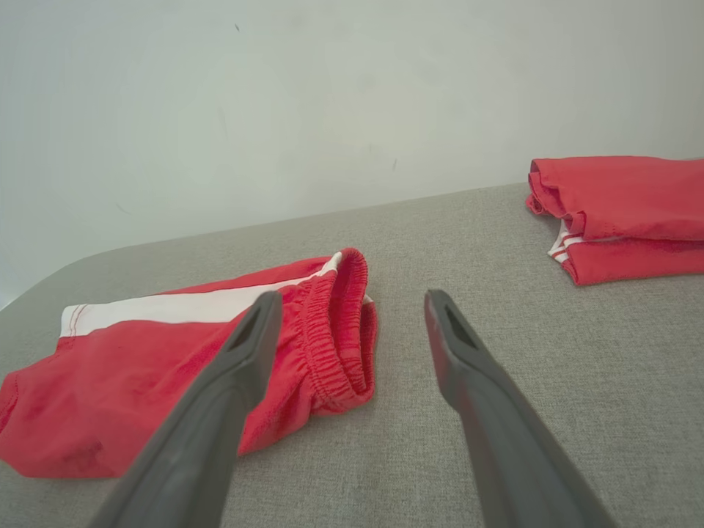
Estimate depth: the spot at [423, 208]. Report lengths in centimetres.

~40.2 centimetres

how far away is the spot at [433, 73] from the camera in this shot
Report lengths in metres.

~0.488 metres

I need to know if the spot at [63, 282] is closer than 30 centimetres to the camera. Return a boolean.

false

